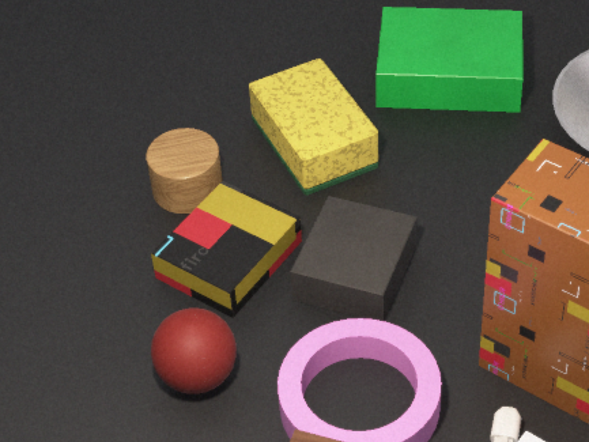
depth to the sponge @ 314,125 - 1.05 metres
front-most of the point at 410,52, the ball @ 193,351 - The ball @ 193,351
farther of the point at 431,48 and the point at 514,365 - The point at 431,48
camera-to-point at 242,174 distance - 1.07 metres
